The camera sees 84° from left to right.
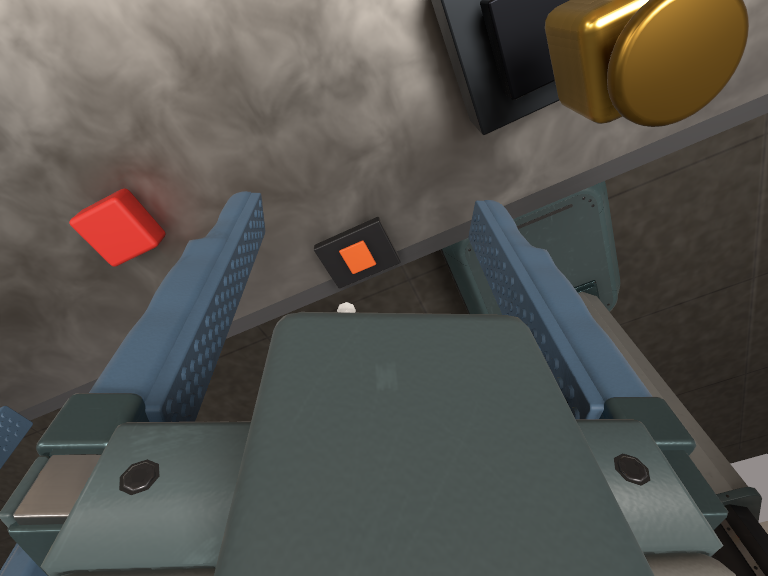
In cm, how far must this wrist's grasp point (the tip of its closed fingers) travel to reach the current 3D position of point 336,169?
27.8

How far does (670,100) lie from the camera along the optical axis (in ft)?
0.618

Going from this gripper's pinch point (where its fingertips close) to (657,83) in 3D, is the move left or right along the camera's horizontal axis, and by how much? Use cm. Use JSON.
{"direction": "right", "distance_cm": 12.4}

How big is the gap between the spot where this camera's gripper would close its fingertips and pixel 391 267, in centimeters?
33.1

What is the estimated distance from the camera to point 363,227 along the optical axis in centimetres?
45.2

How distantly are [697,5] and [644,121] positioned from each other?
1.75 inches

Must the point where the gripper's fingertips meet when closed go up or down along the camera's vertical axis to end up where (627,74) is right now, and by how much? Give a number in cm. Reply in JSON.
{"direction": "up", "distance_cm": 6.3}

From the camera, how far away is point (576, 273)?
1250 millimetres

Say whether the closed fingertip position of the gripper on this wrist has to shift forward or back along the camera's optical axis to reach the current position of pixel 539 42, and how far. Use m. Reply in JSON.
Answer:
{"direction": "forward", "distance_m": 0.139}

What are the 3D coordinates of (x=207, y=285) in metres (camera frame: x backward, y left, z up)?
(-0.108, 0.045, 0.001)

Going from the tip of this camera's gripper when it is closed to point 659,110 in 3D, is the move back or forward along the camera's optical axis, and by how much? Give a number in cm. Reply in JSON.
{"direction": "forward", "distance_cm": 2.4}

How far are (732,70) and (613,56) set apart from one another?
53 millimetres

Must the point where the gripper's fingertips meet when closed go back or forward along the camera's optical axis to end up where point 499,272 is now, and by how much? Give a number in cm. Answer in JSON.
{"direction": "back", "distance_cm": 3.0}

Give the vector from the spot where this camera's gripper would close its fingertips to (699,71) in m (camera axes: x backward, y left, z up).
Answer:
(-0.016, -0.141, 0.065)

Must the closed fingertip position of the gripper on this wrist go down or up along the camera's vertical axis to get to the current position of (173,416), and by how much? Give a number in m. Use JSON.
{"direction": "down", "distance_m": 0.053}

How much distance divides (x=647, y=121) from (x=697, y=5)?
4.4 cm

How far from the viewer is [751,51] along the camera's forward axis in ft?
1.268

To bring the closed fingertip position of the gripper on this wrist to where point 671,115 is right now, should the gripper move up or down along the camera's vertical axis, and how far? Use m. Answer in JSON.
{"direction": "up", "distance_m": 0.050}

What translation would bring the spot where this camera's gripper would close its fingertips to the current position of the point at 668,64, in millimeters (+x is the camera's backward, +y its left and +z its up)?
(-14, -126, 67)

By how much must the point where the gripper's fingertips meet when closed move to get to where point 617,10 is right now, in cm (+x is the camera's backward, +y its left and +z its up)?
(-2.4, -11.0, 9.6)
